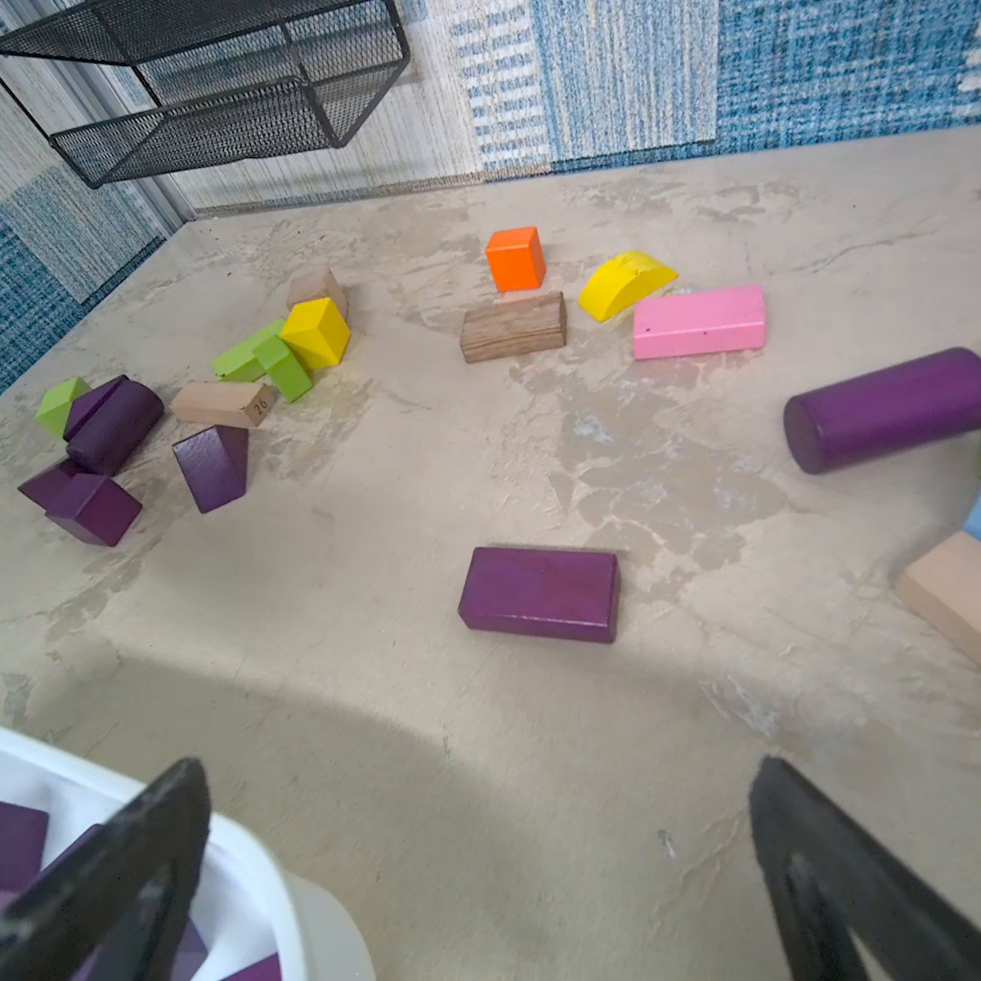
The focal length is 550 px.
The Euclidean distance from the gripper fingertips to the purple bar is 11.8 cm.
The arm brings its fingertips to the purple cylinder by translating the gripper 14.6 cm to the right, 2.2 cm up and 12.8 cm forward.
